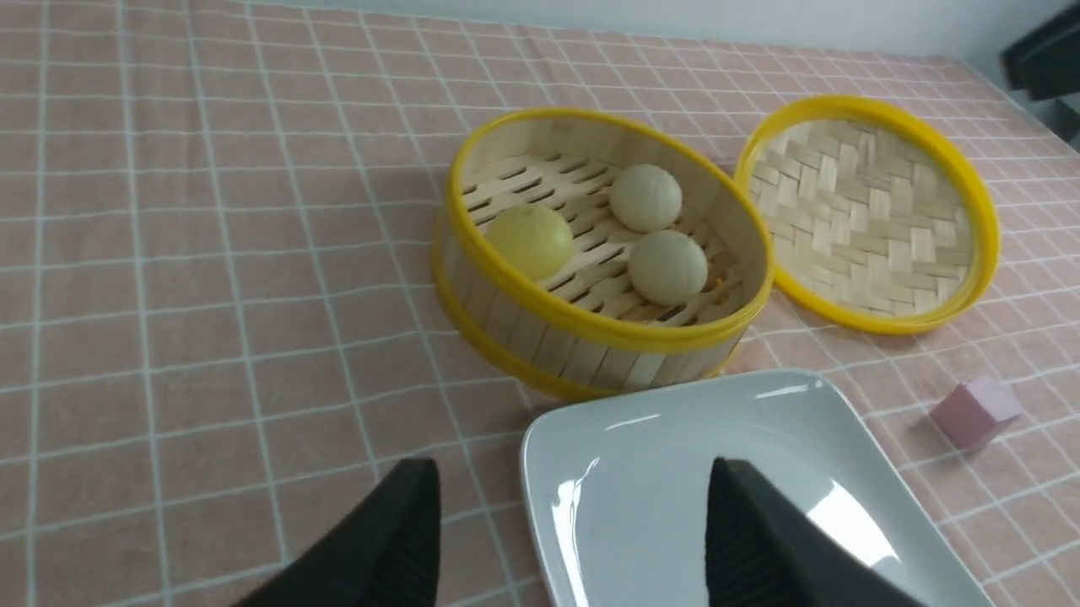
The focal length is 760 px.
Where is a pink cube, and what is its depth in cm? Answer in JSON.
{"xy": [976, 410], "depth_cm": 50.7}
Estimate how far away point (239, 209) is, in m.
0.48
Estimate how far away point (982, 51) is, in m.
1.08
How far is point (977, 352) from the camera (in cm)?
59.8
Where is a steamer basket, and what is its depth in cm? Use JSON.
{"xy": [568, 330], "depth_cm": 41.4}
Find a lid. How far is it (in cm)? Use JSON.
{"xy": [864, 188], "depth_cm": 65.8}
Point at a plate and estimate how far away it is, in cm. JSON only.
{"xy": [620, 452], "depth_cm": 42.6}
